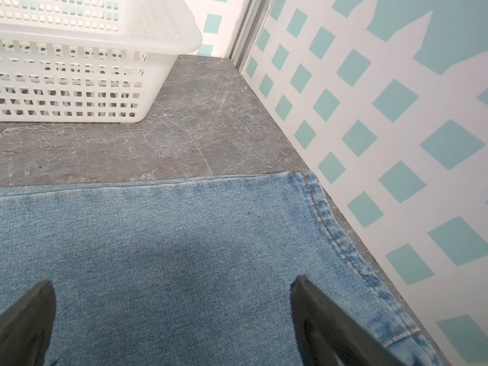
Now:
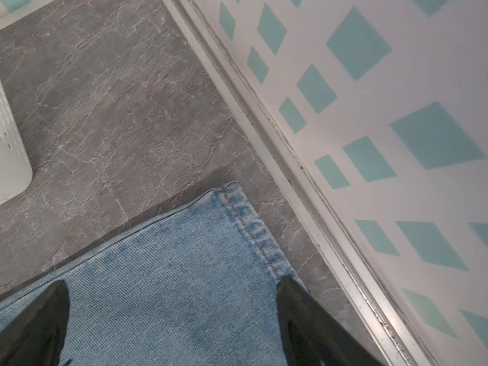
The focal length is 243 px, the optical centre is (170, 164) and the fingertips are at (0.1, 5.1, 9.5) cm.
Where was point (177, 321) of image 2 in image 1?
[259, 250]
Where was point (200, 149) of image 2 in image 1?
[270, 155]
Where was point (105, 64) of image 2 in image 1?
[205, 90]
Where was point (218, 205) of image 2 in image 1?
[295, 179]
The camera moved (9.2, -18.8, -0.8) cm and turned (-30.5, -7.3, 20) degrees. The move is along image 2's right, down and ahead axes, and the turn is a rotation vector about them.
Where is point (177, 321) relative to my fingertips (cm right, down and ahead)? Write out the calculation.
In image 1: (259, 250)
Lens distortion: small
Corrected for the turn = (259, 250) rotated by (30.5, 7.3, -20) degrees = (298, 77)
Parallax in y = 77 − 321 = -244 px
Pixels from centre = 77 − 164 = -87 px
Depth = (focal length × move down − pixels from centre × move ahead) ÷ parallax = (243 × (-18.8) − (-87) × (-0.8)) ÷ (-244) = (-4568.4 − 69.6) ÷ (-244) = -4638 ÷ (-244) = 19.0 cm
Right of the camera ≈ 0.6 cm
Down from the camera ≈ 11.4 cm
Offset = (right, down, depth) − fingertips = (0.6, 11.4, 19.0) − (0.1, 5.1, 9.5) = (0.5, 6.3, 9.5) cm
If I closed now, would that point be between the fingertips? no
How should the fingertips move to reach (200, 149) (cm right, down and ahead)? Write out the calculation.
In image 1: (270, 155)
Lens distortion: small
Corrected for the turn = (270, 155) rotated by (30.5, 7.3, -20) degrees = (299, -52)
Parallax in y = -52 − 149 = -201 px
Pixels from centre = -52 − 164 = -216 px
Depth = (focal length × move down − pixels from centre × move ahead) ÷ parallax = (243 × (-18.8) − (-216) × (-0.8)) ÷ (-201) = (-4568.4 − 172.8) ÷ (-201) = -4741.2 ÷ (-201) = 23.6 cm
Right of the camera = (x − centre x) × depth ÷ focal length = (200 − 170) × 23.6 ÷ 243 = 2.9 cm
Down from the camera = (y − centre y) × depth ÷ focal length = (149 − 164) × 23.6 ÷ 243 = -1.5 cm
Offset = (right, down, depth) − fingertips = (2.9, -1.5, 23.6) − (0.1, 5.1, 9.5) = (2.8, -6.6, 14.1) cm
If I closed now, would that point be between the fingertips? no
